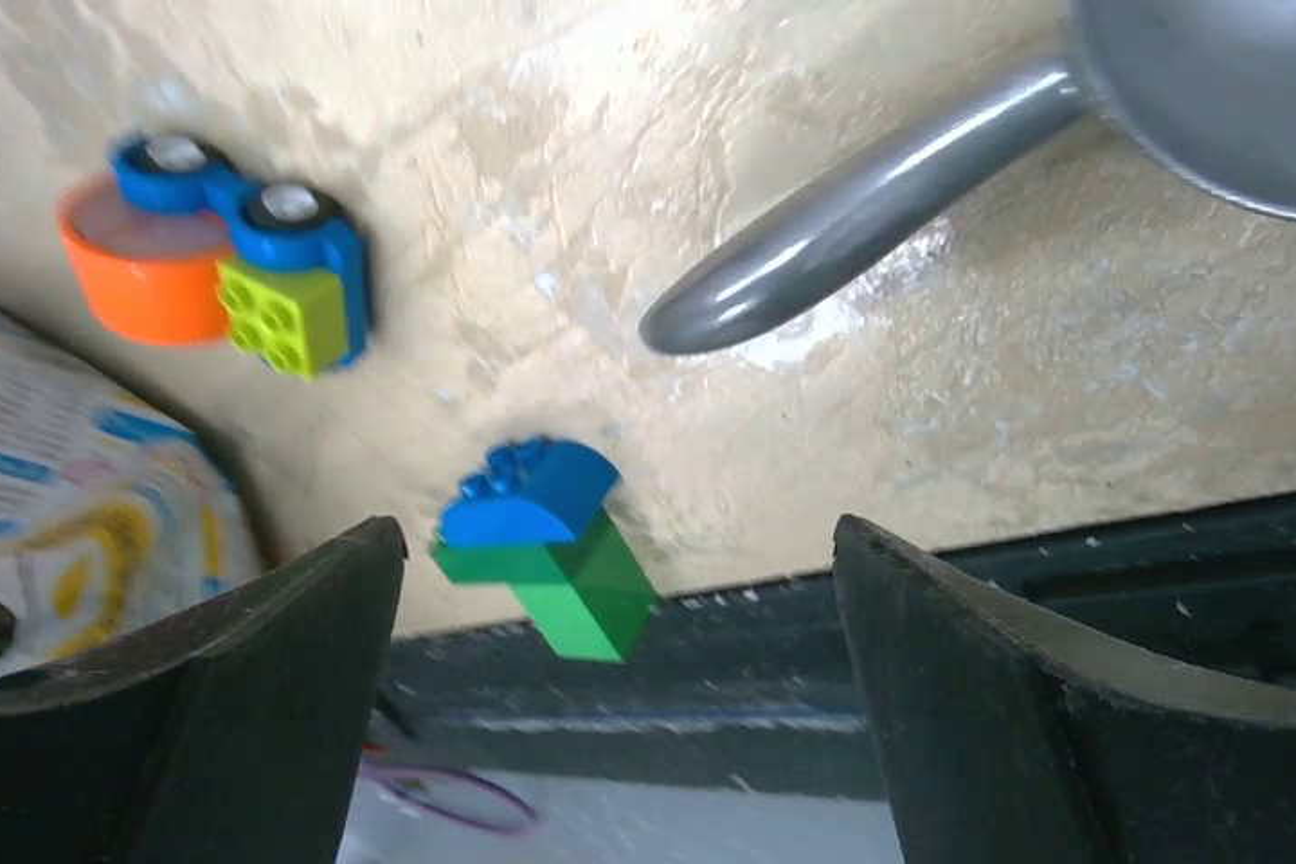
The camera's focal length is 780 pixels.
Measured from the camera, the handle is 0.132 meters away.
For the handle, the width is 0.017 meters.
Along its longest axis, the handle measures 0.083 meters.
